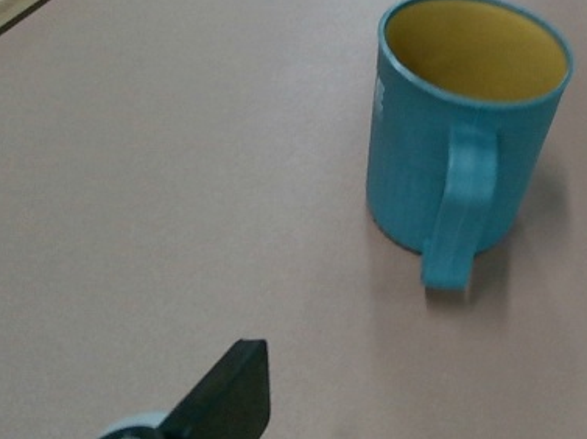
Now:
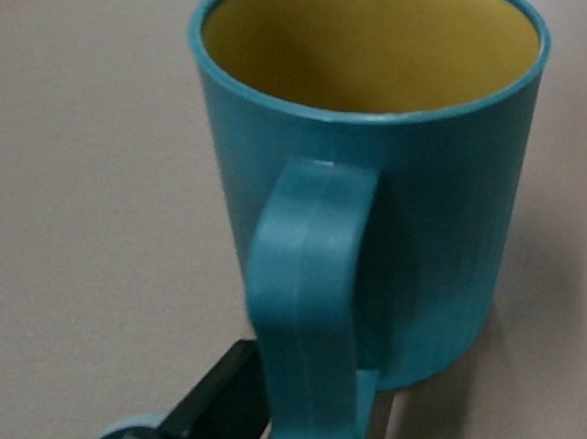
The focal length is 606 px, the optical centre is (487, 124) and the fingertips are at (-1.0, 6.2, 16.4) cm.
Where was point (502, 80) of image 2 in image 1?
[548, 84]
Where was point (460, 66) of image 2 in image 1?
[517, 69]
